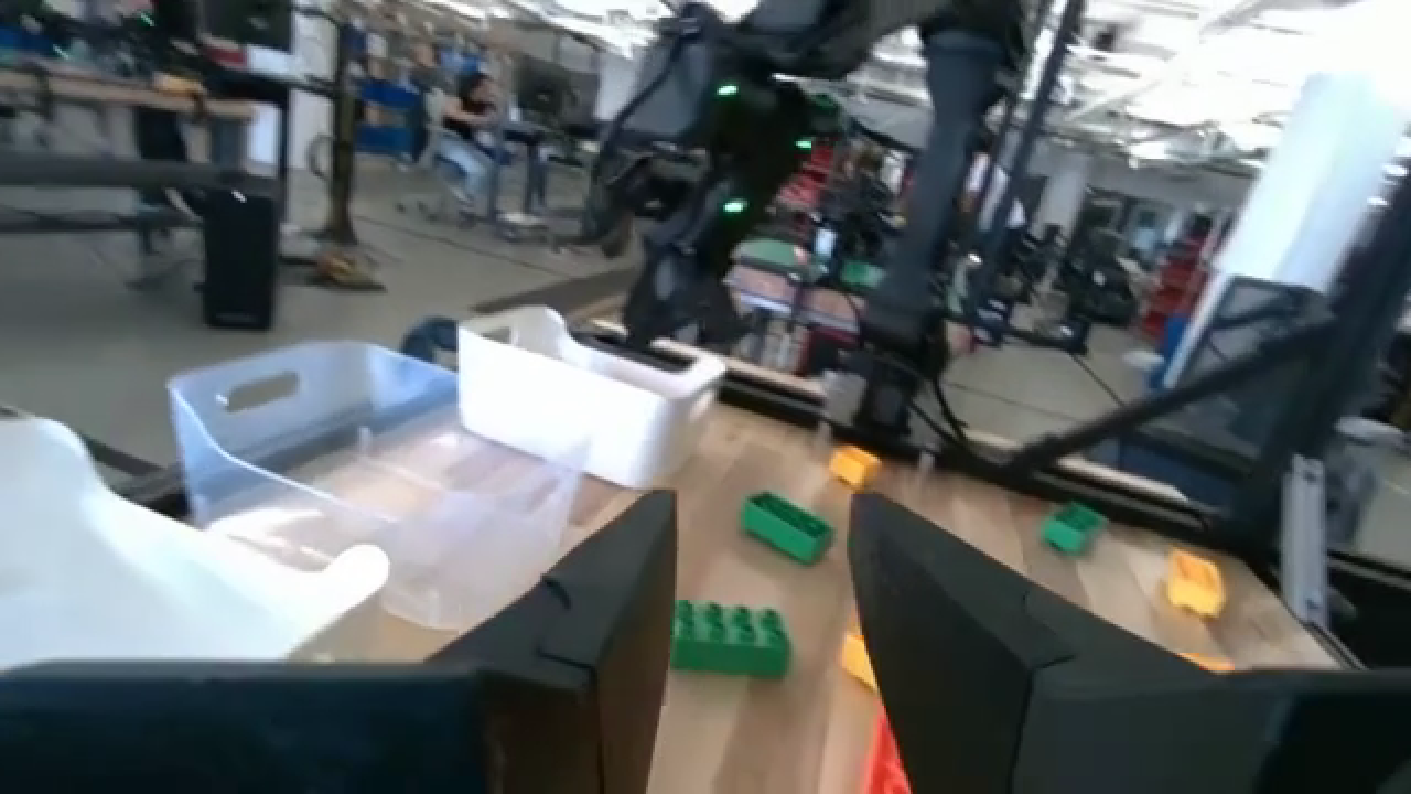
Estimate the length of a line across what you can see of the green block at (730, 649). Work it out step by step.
Actual size ≈ 3.4 cm
Edges: (728, 674), (734, 608)
Apparent size = √((734 − 728)² + (674 − 608)²) = 66 px
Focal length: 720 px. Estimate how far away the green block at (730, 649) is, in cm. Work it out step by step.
Distance = focal length × actual size / apparent size = 720 × 3.4 / 66 = 37.1 cm
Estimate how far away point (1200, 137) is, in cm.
359.9
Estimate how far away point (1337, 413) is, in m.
0.610
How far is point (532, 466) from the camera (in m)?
0.536
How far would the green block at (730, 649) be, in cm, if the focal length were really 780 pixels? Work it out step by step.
Distance = focal length × actual size / apparent size = 780 × 3.4 / 66 = 40.2 cm
